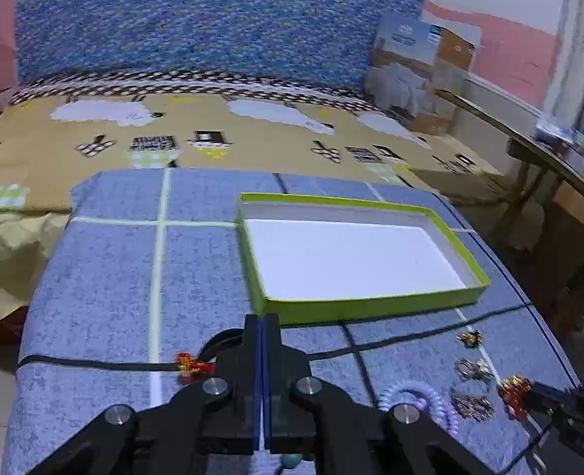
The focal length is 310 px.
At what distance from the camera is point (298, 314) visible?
0.243 metres

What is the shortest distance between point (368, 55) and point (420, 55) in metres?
0.356

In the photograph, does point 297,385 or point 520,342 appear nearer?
point 297,385

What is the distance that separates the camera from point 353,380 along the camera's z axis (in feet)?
0.728

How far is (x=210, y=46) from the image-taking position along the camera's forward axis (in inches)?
44.35

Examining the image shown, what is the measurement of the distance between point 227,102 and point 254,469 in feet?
3.390

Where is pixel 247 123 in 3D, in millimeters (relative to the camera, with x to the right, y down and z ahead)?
(-120, -320, 835)

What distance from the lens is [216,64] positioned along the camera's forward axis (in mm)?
1192

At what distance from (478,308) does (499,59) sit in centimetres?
146.3

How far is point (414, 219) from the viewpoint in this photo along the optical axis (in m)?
0.429

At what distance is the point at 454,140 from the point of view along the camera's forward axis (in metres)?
1.376

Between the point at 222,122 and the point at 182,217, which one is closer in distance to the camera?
the point at 182,217

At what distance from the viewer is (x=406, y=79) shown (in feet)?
4.027

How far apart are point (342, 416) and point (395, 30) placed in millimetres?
1598

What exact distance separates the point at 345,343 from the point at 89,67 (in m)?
1.376

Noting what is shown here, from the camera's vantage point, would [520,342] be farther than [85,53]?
No

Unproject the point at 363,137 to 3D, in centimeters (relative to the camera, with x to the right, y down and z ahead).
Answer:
(24.4, -33.0, 99.2)

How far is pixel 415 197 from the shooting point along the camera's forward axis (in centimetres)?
52.0

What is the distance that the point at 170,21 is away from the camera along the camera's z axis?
3.240 ft

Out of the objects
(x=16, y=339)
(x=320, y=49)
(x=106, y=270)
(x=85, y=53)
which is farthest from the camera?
(x=320, y=49)

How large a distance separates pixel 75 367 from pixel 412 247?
39.1 centimetres

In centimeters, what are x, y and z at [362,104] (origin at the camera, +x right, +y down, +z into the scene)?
(35.2, -64.0, 140.4)

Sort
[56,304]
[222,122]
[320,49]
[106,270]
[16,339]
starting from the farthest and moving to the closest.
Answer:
[320,49], [222,122], [16,339], [106,270], [56,304]
